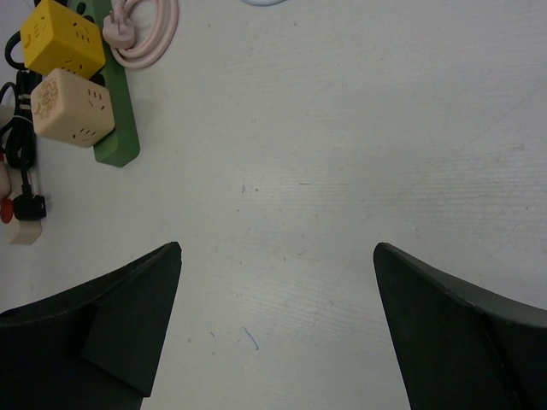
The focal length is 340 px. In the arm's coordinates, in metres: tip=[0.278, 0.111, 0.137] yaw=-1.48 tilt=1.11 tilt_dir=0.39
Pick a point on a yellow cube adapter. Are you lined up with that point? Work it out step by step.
Yellow cube adapter: pixel (60, 38)
Going straight down, the gripper lands at: (361, 254)
Gap right in the image: about -0.281 m
Gap up in the image: about 0.223 m
Image right, in the arm's axes = (cos(yaw), sin(yaw)) = (cos(-1.48), sin(-1.48)) = (0.091, -0.996)
Image up, in the arm's axes = (-sin(yaw), cos(yaw)) = (0.996, 0.091)
Move = gap right * image right + gap up * image up = -0.281 * (0.091, -0.996) + 0.223 * (0.996, 0.091) = (0.197, 0.300) m
Target = tip + move = (0.278, 0.111) + (0.197, 0.300) = (0.475, 0.411) m
Distance to move = sqrt(0.197^2 + 0.300^2) = 0.359 m
Lined up (within 0.02 m)? 0.359 >= 0.02, so no
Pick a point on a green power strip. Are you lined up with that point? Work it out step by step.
Green power strip: pixel (118, 149)
Going straight down, the gripper lands at: (361, 254)
Gap right in the image: about -0.260 m
Gap up in the image: about 0.118 m
Image right, in the arm's axes = (cos(yaw), sin(yaw)) = (cos(-1.48), sin(-1.48)) = (0.091, -0.996)
Image up, in the arm's axes = (-sin(yaw), cos(yaw)) = (0.996, 0.091)
Move = gap right * image right + gap up * image up = -0.260 * (0.091, -0.996) + 0.118 * (0.996, 0.091) = (0.094, 0.270) m
Target = tip + move = (0.278, 0.111) + (0.094, 0.270) = (0.372, 0.381) m
Distance to move = sqrt(0.094^2 + 0.270^2) = 0.286 m
Lined up (within 0.02 m)? 0.286 >= 0.02, so no
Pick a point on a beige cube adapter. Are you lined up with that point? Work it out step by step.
Beige cube adapter: pixel (73, 114)
Going straight down, the gripper lands at: (361, 254)
Gap right in the image: about -0.256 m
Gap up in the image: about 0.137 m
Image right, in the arm's axes = (cos(yaw), sin(yaw)) = (cos(-1.48), sin(-1.48)) = (0.091, -0.996)
Image up, in the arm's axes = (-sin(yaw), cos(yaw)) = (0.996, 0.091)
Move = gap right * image right + gap up * image up = -0.256 * (0.091, -0.996) + 0.137 * (0.996, 0.091) = (0.113, 0.267) m
Target = tip + move = (0.278, 0.111) + (0.113, 0.267) = (0.391, 0.378) m
Distance to move = sqrt(0.113^2 + 0.267^2) = 0.290 m
Lined up (within 0.02 m)? 0.290 >= 0.02, so no
